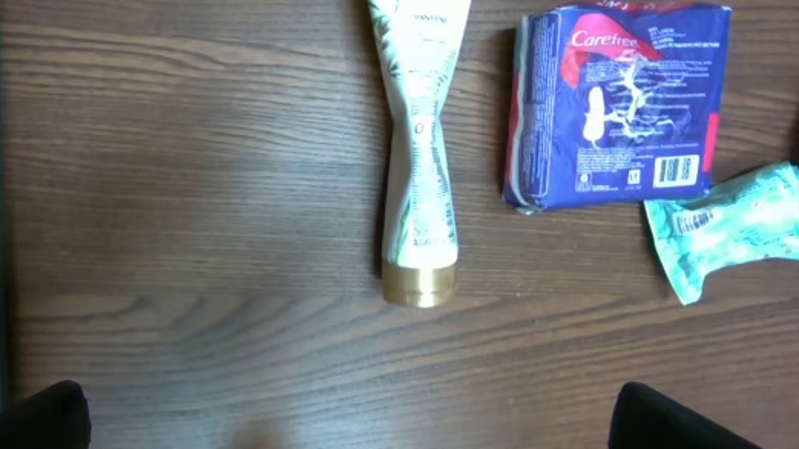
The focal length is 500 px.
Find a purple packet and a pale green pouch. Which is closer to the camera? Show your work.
Purple packet: pixel (620, 62), depth ~ 28.9 cm
Pale green pouch: pixel (723, 230), depth ~ 35.7 cm
Comparison: 28.9 < 35.7
Closer to the camera: purple packet
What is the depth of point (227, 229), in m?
0.324
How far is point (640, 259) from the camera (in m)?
0.379
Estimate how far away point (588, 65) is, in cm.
28.7
